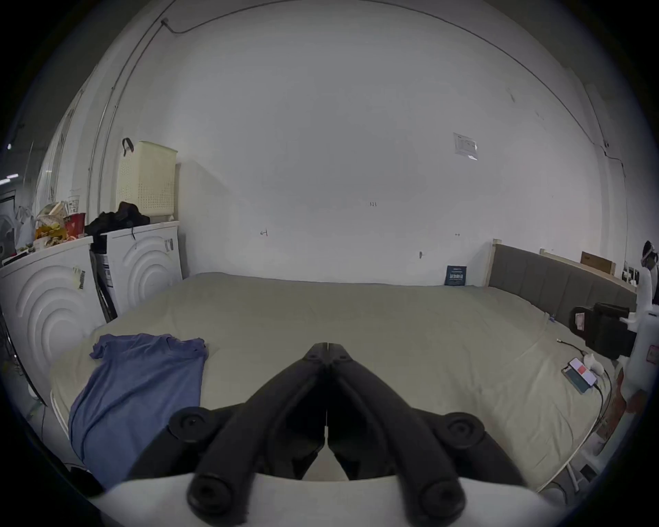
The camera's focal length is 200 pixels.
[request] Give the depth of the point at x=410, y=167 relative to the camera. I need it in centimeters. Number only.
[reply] 102.0
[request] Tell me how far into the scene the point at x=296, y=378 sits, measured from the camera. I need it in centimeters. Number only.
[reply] 7.6
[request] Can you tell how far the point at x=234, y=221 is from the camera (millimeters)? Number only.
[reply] 1110
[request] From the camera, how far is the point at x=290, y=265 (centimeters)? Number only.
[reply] 116.6
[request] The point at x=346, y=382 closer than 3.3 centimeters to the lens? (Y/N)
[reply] N
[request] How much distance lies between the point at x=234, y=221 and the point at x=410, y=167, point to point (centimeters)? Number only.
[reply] 113.7
